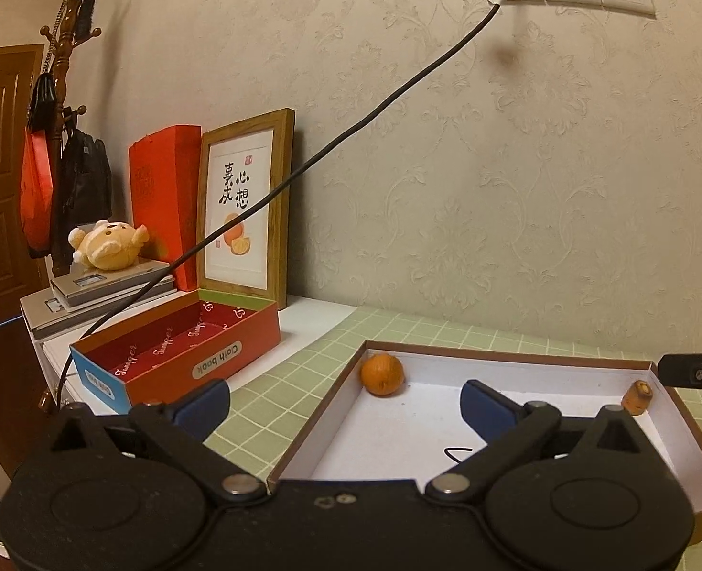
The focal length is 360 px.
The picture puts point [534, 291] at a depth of 47.0 centimetres.
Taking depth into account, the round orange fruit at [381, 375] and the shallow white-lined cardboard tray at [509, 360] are 13.5 centimetres apart.
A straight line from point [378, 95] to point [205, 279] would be 51.2 centimetres long.
